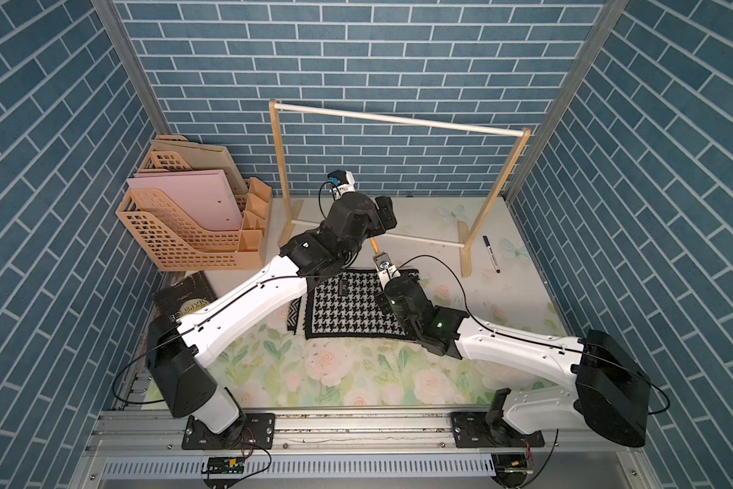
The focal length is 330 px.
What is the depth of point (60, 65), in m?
0.666
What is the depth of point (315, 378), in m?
0.830
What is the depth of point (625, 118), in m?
0.770
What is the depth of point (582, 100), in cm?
90.9
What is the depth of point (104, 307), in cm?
78.2
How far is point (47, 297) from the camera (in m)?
0.633
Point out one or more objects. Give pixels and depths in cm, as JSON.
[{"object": "pink file folder", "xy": [204, 200], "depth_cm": 92.9}, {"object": "small green circuit board", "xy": [216, 464], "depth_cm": 73.3}, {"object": "aluminium mounting rail", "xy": [352, 449], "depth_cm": 74.0}, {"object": "beige file folder", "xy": [202, 157], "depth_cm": 96.6}]
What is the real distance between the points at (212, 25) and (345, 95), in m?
0.384
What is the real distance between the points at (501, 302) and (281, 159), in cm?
76.7
